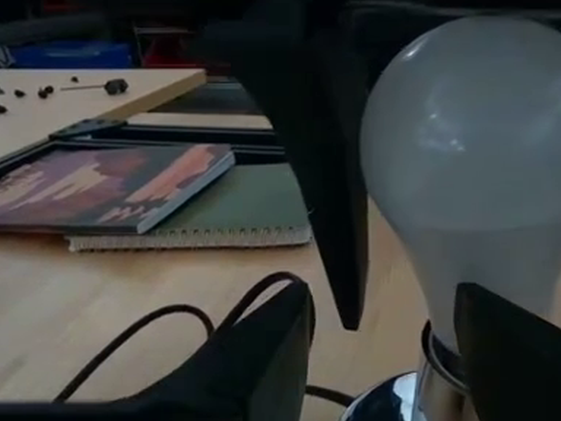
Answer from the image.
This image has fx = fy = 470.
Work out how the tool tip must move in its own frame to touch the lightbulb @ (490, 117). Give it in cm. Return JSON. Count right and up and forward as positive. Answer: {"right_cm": 1.9, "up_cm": 4.3, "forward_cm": -0.4}
